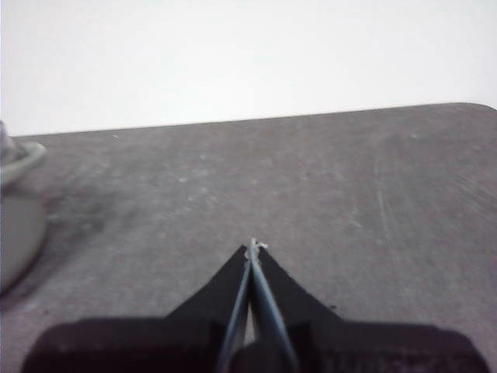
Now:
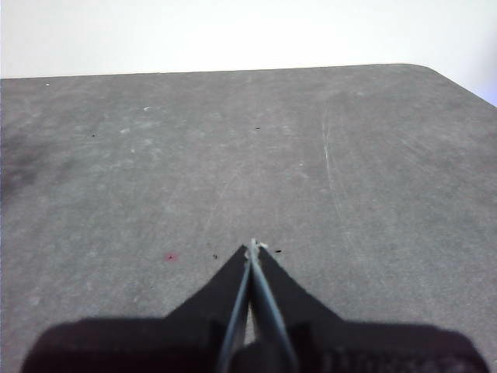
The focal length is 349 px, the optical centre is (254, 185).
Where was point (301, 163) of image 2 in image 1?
[354, 211]
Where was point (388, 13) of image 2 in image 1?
[440, 54]
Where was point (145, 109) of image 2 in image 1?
[202, 157]
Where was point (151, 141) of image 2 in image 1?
[206, 190]
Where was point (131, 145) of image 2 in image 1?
[189, 194]
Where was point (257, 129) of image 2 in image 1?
[308, 175]
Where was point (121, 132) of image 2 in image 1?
[180, 181]
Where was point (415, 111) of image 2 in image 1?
[476, 153]
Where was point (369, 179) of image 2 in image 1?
[428, 229]
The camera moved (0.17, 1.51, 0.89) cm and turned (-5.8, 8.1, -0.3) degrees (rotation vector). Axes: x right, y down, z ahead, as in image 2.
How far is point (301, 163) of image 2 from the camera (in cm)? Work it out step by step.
Same point in image 1: (354, 211)
Lens distortion: small
Without the rotation = (354, 211) rotated by (5.8, -8.1, 0.3) degrees = (302, 176)
Shift in y = 176 - 163 = 13 px
Pixels from centre = 176 - 185 = -9 px
Depth = (focal length × move down - pixels from centre × move ahead) / shift = (349 × 1.51 - (-9) × 0.89) / 13 = (526.99 - (-8.01)) / 13 = 535 / 13 = 41.2 cm
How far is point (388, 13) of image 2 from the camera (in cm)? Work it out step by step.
Same point in image 1: (440, 54)
Lens distortion: small
Without the rotation = (440, 54) rotated by (5.8, -8.1, 0.3) degrees = (388, 23)
Shift in y = 23 - 13 = 10 px
Pixels from centre = 23 - 185 = -162 px
Depth = (focal length × move down - pixels from centre × move ahead) / shift = (349 × 1.51 - (-162) × 0.89) / 10 = (526.99 - (-144.18)) / 10 = 671.17 / 10 = 67.1 cm
